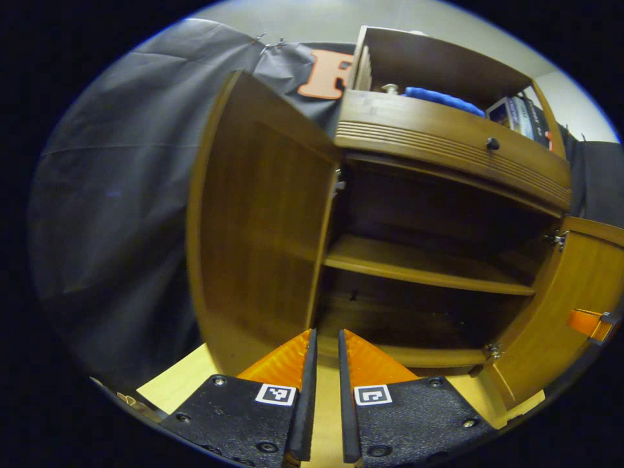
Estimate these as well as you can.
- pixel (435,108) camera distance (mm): 249
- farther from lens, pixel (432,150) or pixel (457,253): pixel (457,253)
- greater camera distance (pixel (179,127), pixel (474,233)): pixel (474,233)
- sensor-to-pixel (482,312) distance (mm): 467
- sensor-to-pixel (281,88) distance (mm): 633
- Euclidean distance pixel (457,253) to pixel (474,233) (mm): 98
